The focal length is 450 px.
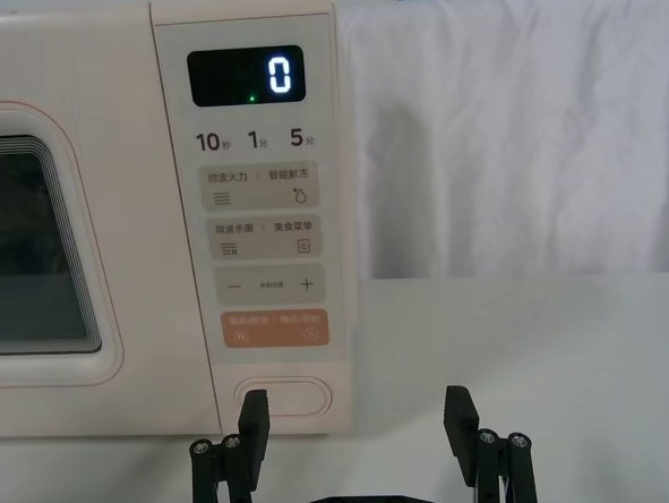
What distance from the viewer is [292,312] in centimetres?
24.1

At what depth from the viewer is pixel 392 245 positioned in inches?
23.17

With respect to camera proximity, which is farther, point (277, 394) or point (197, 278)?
point (277, 394)

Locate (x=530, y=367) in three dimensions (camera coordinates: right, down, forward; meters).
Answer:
(0.152, 0.090, 0.344)

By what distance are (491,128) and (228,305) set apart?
16.49 inches

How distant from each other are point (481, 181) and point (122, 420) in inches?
18.20

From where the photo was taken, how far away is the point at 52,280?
0.808 feet

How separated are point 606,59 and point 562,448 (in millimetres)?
437

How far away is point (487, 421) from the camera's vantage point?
11.55 inches

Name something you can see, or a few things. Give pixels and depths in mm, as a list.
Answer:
- button (283, 397): 261 mm

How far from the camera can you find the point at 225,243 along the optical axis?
228 millimetres

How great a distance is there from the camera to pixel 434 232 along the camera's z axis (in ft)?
1.899

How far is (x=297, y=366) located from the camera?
0.253 m

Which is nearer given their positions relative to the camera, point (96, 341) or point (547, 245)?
point (96, 341)

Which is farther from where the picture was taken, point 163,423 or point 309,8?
point 163,423

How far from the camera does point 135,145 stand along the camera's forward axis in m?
0.213

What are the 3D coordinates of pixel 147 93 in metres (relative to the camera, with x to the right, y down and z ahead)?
(-0.086, -0.073, 0.204)

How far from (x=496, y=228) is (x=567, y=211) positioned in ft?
0.296
